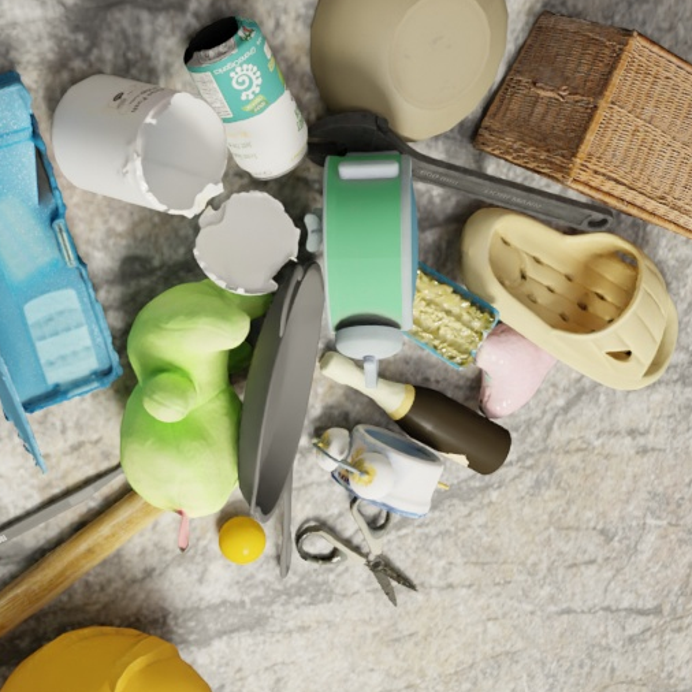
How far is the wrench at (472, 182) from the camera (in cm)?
94.0
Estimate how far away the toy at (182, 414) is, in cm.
91.3
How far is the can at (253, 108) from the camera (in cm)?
84.7
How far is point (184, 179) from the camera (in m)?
0.762
